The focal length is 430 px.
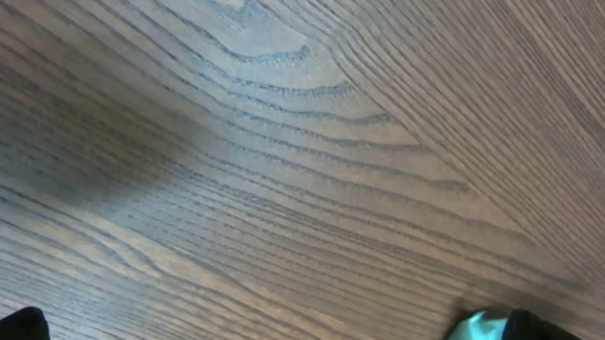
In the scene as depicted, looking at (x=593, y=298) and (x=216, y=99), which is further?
(x=593, y=298)

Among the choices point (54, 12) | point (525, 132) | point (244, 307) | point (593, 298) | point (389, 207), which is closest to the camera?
point (54, 12)

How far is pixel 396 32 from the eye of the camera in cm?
23.0

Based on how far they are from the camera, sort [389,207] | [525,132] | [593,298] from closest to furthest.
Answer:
[389,207], [525,132], [593,298]

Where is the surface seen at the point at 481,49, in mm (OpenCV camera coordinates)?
(102, -69, 256)

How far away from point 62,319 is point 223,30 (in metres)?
0.160

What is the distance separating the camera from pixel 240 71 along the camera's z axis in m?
0.201

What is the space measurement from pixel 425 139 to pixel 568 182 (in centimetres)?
14.4

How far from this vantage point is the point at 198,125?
0.657ft

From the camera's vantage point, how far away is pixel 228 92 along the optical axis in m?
0.202

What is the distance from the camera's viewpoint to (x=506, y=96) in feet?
0.906

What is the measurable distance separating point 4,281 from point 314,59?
18.0cm

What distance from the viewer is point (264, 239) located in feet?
0.771

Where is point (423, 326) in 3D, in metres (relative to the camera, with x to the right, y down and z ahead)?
(0.087, 0.113, 0.314)

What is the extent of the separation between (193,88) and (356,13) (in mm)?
90

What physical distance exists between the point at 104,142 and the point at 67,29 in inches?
1.92

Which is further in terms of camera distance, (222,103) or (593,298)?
(593,298)

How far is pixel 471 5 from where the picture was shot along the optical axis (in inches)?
9.61

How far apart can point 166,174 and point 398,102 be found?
0.432ft

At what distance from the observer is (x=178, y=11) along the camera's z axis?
0.596 ft

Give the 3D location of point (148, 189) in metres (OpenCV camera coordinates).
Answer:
(-0.074, 0.009, 0.199)

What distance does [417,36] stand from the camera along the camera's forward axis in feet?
0.774
